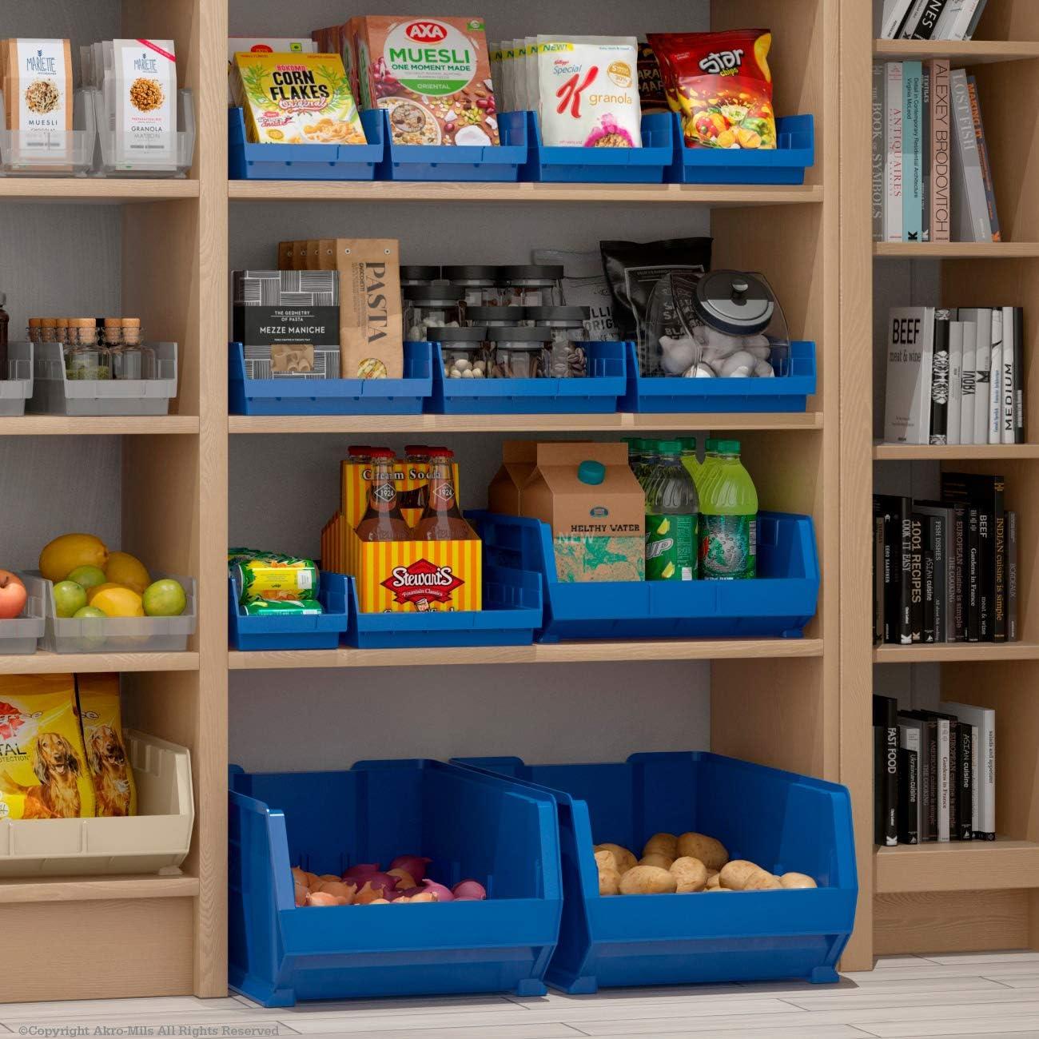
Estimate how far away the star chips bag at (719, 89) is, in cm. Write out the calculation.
Endpoints: (646, 38), (771, 38)
Real span ≈ 23.4 cm
Span in the image = 771 - 646 = 125 px
Focal length ≈ 3290 px
Distance = focal length * real span / span in the image = 3290 * 23.4 / 125 = 615.9 cm
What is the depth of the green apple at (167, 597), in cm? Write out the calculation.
Endpoints: (142, 597), (186, 597)
Real span ≈ 7.7 cm
Span in the image = 186 - 142 = 44 px
Distance = focal length * real span / span in the image = 3290 * 7.7 / 44 = 575.8 cm
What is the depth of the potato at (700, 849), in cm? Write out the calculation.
Endpoints: (677, 838), (728, 860)
Real span ≈ 10.7 cm
Span in the image = sqrt((728 - 677)^2 + (860 - 838)^2) = 56 px
Distance = focal length * real span / span in the image = 3290 * 10.7 / 56 = 628.6 cm
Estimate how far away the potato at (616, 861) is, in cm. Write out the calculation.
Endpoints: (594, 852), (638, 863)
Real span ≈ 8.5 cm
Span in the image = sqrt((638 - 594)^2 + (863 - 852)^2) = 45 px
Distance = focal length * real span / span in the image = 3290 * 8.5 / 45 = 621.4 cm
